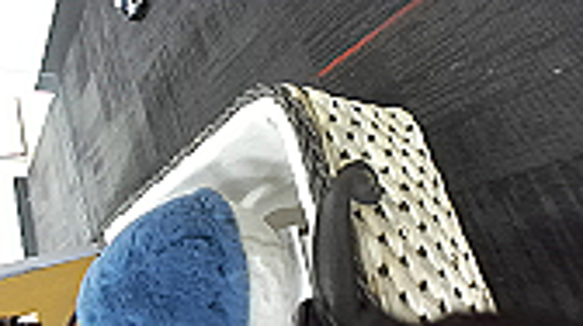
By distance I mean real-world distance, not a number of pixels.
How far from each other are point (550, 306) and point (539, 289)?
0.019 metres

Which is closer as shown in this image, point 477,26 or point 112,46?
point 477,26

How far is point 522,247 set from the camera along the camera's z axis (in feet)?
1.140

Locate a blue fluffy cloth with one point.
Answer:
(164,261)

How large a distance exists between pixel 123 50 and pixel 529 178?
119.4cm

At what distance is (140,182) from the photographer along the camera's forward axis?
1.061 metres

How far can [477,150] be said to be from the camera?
370 mm

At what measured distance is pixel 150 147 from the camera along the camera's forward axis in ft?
3.235

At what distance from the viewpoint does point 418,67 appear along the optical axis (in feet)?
1.337

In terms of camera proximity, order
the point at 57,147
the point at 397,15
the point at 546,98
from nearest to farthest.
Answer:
the point at 546,98 < the point at 397,15 < the point at 57,147

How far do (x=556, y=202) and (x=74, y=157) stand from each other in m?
1.944

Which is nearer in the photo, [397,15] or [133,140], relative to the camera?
[397,15]

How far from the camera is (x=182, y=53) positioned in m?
0.808

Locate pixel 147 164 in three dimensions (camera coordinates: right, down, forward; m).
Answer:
(-0.455, -0.003, 1.015)

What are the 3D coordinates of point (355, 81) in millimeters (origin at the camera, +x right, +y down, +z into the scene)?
(113, -132, 472)

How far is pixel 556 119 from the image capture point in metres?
0.318

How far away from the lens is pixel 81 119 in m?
1.489

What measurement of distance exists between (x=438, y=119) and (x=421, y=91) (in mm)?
44
